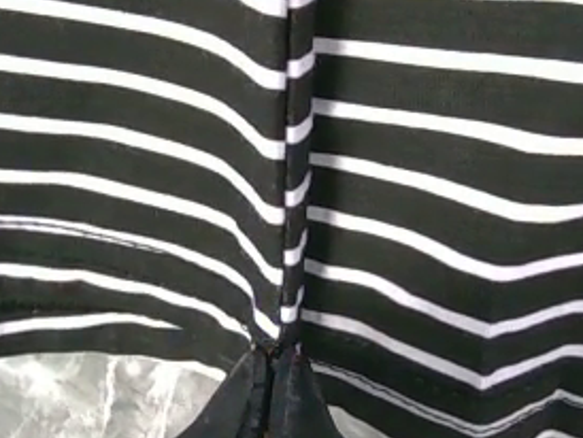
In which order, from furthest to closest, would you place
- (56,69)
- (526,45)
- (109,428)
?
(109,428) → (56,69) → (526,45)

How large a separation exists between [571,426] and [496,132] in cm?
5.2

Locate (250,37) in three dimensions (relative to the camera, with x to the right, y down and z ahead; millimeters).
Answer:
(-6, -27, 129)

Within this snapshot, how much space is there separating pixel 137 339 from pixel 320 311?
0.041 meters

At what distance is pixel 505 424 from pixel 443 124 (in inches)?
2.09

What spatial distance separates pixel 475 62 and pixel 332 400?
6.6 cm

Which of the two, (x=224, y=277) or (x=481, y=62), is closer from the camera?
(x=481, y=62)

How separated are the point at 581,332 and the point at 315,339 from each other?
0.045 metres

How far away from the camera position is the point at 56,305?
166 millimetres

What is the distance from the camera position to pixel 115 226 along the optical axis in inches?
6.14

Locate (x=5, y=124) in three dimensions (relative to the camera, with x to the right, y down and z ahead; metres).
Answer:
(-0.051, -0.017, 0.152)

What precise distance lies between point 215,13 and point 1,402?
0.375 feet

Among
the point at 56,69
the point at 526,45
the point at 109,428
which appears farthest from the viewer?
the point at 109,428

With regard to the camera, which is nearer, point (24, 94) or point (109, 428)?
point (24, 94)

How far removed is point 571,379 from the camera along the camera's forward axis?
136mm

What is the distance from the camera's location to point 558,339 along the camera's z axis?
0.134 m

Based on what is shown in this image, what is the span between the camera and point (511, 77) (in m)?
0.123

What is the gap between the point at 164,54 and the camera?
138 millimetres

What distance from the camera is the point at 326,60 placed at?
0.132 meters

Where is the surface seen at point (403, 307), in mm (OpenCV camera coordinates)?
(19, 15, 141)

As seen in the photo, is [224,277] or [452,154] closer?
[452,154]

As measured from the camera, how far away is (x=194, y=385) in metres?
0.171

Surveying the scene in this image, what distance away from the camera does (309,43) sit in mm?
130
